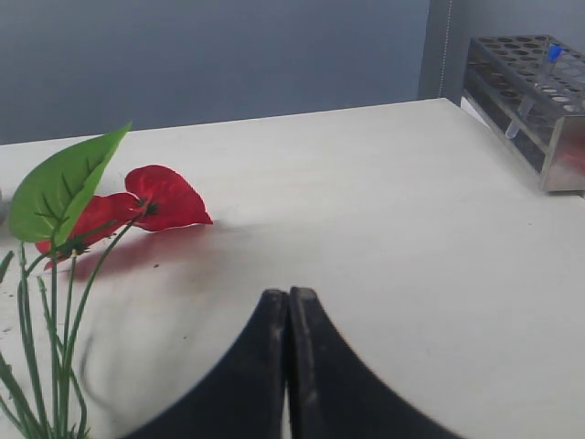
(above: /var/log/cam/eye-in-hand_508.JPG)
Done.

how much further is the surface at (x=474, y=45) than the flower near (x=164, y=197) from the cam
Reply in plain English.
Along the optical axis, the surface at (x=474, y=45) is offset behind the flower near (x=164, y=197) by 25.8 cm.

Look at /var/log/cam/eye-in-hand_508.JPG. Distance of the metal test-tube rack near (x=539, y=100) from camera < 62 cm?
yes

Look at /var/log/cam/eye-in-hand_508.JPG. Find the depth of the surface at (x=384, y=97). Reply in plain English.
Along the camera's viewing axis, the surface at (x=384, y=97) is 107.4 cm out.

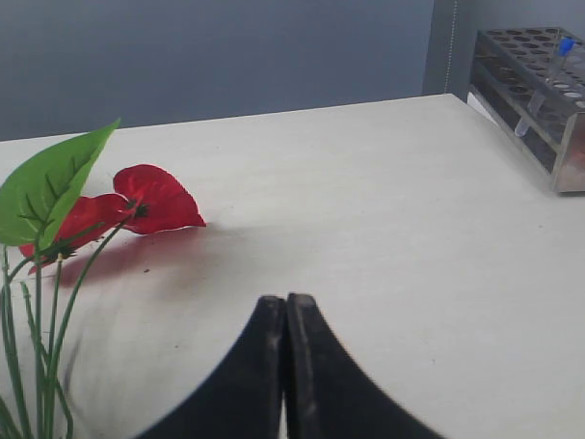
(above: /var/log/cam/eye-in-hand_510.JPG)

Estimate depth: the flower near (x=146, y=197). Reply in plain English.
The photo places the flower near (x=146, y=197) at a depth of 39.2 cm.

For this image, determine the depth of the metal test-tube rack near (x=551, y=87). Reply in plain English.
The distance between the lens and the metal test-tube rack near (x=551, y=87) is 48.9 cm.

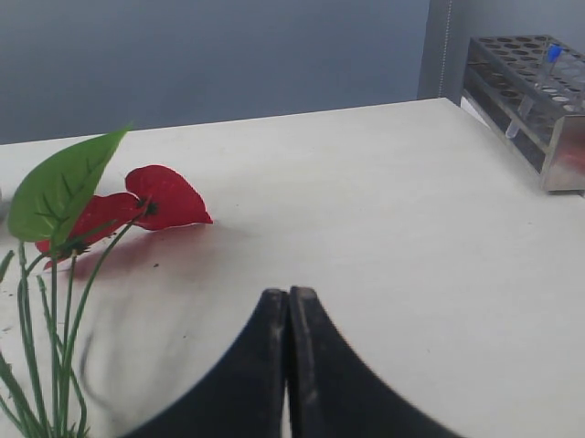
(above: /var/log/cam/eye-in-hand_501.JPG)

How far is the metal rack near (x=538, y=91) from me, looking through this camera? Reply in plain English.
From the viewpoint of this photo, the metal rack near (x=538, y=91) is 49.3 cm away.

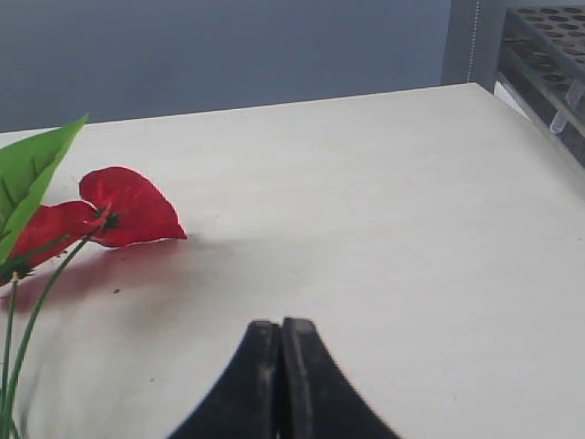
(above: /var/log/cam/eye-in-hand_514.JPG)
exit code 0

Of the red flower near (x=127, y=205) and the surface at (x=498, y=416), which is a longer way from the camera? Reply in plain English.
For the red flower near (x=127, y=205) versus the surface at (x=498, y=416), the deeper object is the red flower near (x=127, y=205).

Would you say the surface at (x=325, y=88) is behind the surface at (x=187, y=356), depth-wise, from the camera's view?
yes

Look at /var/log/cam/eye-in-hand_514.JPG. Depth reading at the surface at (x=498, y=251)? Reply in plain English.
The z-distance from the camera to the surface at (x=498, y=251) is 44.0 cm.

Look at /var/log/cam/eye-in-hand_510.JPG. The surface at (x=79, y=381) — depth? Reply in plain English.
Measured from the camera, the surface at (x=79, y=381) is 32.9 cm away.

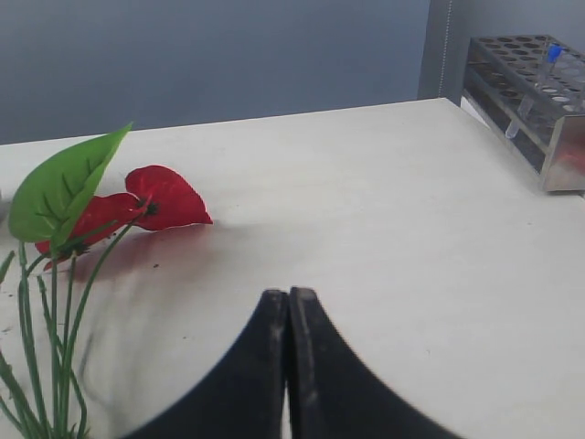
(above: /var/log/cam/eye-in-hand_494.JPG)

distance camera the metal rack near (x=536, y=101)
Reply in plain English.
The metal rack near (x=536, y=101) has a depth from the camera of 49.7 cm.

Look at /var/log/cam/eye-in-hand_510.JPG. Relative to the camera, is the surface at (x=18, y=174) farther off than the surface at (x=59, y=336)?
no

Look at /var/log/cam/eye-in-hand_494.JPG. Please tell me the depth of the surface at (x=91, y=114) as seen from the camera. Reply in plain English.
The camera's distance to the surface at (x=91, y=114) comes out to 94.5 cm.

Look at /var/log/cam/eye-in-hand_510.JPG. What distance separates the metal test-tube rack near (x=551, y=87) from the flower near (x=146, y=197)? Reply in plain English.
Between the metal test-tube rack near (x=551, y=87) and the flower near (x=146, y=197), the distance is 41.4 cm.

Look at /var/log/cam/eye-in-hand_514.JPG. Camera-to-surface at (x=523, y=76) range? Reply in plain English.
From the lens, the surface at (x=523, y=76) is about 63.4 cm away.

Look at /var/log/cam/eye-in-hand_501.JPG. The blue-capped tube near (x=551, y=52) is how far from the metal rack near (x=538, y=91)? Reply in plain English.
distance from the metal rack near (x=538, y=91) to the blue-capped tube near (x=551, y=52) is roughly 6.3 cm

